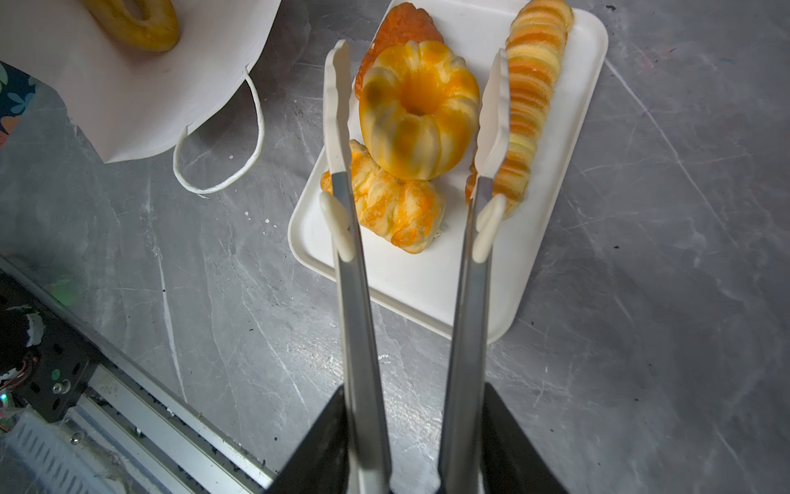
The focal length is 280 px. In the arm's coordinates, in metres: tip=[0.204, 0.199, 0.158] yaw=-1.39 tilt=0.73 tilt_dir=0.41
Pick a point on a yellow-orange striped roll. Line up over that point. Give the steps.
Yellow-orange striped roll: at (393, 205)
Going straight down, the gripper lands at: (409, 397)
Gap right in the image ≈ -0.033 m
Gap up in the image ≈ 0.103 m
Image right, in the arm's axes = (cos(yaw), sin(yaw)) = (cos(-1.39), sin(-1.39)) = (0.180, -0.984)
Image up, in the arm's axes = (-sin(yaw), cos(yaw)) = (0.984, 0.180)
Move = gap right · image right + gap up · image up = -0.033 · (0.180, -0.984) + 0.103 · (0.984, 0.180) = (0.095, 0.051) m
Goal = tip + move = (0.204, 0.199) + (0.095, 0.051) = (0.299, 0.250) m
Length of the move = √(0.095² + 0.051²) = 0.108 m
Lined up to begin with (within 0.02 m)? 0.108 ≥ 0.02, so no
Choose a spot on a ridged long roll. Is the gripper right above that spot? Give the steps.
Ridged long roll: at (530, 98)
Going straight down, the gripper lands at: (409, 397)
Gap right in the image ≈ 0.079 m
Gap up in the image ≈ 0.187 m
Image right, in the arm's axes = (cos(yaw), sin(yaw)) = (cos(-1.39), sin(-1.39)) = (0.180, -0.984)
Image up, in the arm's axes = (-sin(yaw), cos(yaw)) = (0.984, 0.180)
Move = gap right · image right + gap up · image up = 0.079 · (0.180, -0.984) + 0.187 · (0.984, 0.180) = (0.198, -0.044) m
Goal = tip + move = (0.204, 0.199) + (0.198, -0.044) = (0.402, 0.155) m
Length of the move = √(0.198² + (-0.044)²) = 0.203 m
Lined up (within 0.02 m)? 0.203 ≥ 0.02, so no
